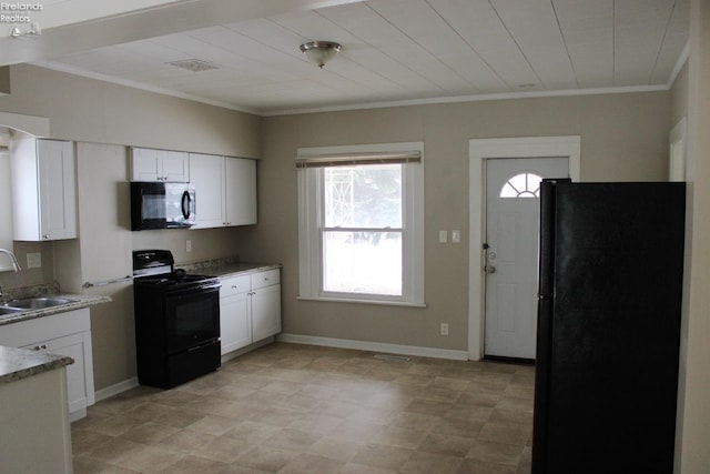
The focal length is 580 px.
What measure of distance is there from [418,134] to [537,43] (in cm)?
213

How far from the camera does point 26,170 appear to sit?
4.06m

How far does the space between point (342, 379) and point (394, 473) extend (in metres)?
1.76

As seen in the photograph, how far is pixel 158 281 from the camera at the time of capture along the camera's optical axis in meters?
4.81

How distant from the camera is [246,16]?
2203mm

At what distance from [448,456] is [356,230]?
9.49 feet

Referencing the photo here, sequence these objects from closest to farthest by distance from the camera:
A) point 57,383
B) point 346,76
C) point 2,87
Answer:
1. point 57,383
2. point 2,87
3. point 346,76

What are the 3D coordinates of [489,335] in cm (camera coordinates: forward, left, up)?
(559, -130, -95)

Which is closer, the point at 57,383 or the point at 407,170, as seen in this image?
the point at 57,383

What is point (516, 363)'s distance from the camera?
5.47 metres

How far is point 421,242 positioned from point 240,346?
203cm

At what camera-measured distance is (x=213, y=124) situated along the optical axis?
5.59m

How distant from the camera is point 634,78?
459cm

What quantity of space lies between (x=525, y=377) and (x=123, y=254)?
352 cm

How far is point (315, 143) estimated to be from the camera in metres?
6.10

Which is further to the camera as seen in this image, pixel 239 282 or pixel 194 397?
pixel 239 282

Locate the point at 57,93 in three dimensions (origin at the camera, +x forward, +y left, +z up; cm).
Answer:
(408, 209, 100)

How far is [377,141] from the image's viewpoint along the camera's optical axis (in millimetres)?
5812

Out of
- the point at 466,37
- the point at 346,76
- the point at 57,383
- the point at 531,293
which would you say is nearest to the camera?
the point at 57,383

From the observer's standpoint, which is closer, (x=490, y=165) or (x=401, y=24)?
(x=401, y=24)

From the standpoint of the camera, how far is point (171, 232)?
17.9ft

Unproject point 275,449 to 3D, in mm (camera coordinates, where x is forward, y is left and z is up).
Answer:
(3670, 500, -1336)

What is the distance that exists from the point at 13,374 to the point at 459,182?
4.14 meters
